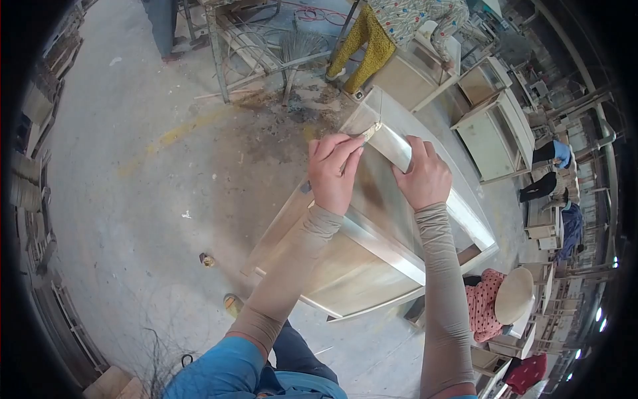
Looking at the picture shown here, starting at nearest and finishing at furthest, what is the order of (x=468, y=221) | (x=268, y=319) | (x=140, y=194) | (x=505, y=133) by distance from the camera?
(x=268, y=319) < (x=468, y=221) < (x=140, y=194) < (x=505, y=133)

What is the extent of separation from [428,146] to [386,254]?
9.93 inches

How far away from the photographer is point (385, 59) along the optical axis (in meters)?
1.019

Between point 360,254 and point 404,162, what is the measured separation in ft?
0.828

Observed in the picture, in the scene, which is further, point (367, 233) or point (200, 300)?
point (200, 300)

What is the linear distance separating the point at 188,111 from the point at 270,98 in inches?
24.02

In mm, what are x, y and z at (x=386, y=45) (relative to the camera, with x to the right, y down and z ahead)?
(348, -812, 880)

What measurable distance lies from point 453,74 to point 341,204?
1.388m

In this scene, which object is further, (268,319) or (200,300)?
(200,300)

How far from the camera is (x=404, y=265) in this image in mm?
434

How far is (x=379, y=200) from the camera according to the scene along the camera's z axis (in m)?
0.533

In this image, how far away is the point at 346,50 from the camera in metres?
1.148

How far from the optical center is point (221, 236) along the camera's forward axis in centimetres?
109.7

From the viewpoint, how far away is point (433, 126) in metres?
1.953

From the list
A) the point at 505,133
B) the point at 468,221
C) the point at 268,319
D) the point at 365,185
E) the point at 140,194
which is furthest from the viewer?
the point at 505,133

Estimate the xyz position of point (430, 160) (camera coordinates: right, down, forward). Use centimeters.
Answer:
(16.1, -4.6, 27.7)

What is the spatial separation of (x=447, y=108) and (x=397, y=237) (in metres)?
2.189

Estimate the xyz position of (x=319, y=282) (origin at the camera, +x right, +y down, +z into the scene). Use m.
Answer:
(-0.013, 0.278, 0.585)

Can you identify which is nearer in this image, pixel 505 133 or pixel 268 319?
pixel 268 319

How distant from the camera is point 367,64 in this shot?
109.4 centimetres

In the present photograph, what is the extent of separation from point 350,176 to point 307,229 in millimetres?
100

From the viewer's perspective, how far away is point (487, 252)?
34.9 cm

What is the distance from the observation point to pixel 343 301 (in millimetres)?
622
